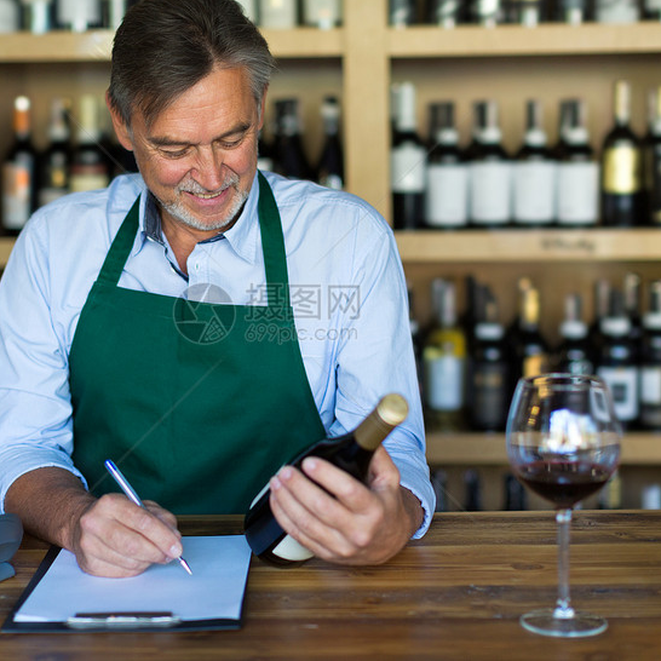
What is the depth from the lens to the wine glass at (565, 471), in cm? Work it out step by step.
Opposite edges: (564, 373), (564, 638)
True span across the view ≈ 18.7 cm
Span in pixels = 638 - 373 = 265 px
Focal length ≈ 980 px
Distance from the camera = focal length * true span / span in pixels = 980 * 18.7 / 265 = 69.2 cm
